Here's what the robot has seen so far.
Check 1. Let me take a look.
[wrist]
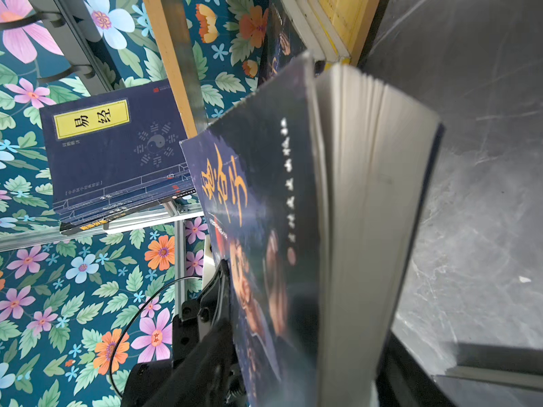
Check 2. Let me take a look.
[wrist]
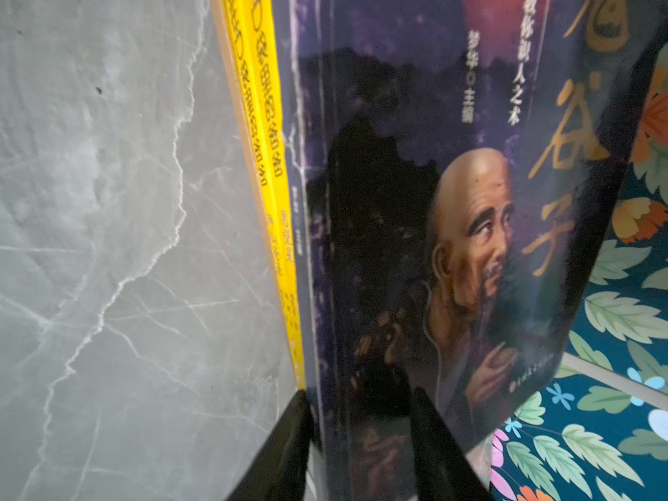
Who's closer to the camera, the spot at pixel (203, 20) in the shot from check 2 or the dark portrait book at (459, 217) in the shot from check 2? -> the dark portrait book at (459, 217) in the shot from check 2
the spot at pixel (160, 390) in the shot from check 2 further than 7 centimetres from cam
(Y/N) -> Y
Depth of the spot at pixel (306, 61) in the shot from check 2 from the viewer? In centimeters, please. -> 5.5 centimetres
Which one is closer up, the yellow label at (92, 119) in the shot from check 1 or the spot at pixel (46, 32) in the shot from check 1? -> the yellow label at (92, 119) in the shot from check 1
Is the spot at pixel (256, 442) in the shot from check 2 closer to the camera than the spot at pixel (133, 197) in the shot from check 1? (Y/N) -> Y
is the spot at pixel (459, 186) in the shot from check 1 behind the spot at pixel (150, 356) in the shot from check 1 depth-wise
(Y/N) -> N
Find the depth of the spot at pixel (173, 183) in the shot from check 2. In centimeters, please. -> 12.8 centimetres
